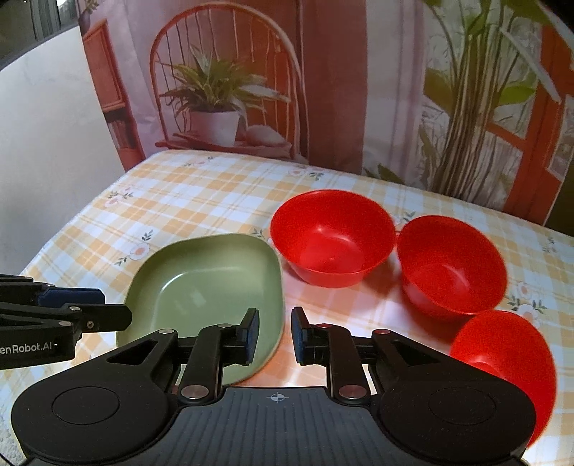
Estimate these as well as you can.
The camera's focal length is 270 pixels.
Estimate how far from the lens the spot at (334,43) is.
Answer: Approximately 12.8 inches
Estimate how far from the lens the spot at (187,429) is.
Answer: Approximately 1.7 inches
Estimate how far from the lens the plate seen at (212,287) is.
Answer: Approximately 10.1 inches
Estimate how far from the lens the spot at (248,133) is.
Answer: Approximately 21.2 inches
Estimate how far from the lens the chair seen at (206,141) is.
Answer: Approximately 23.7 inches
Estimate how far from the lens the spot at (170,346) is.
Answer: Approximately 3.1 inches
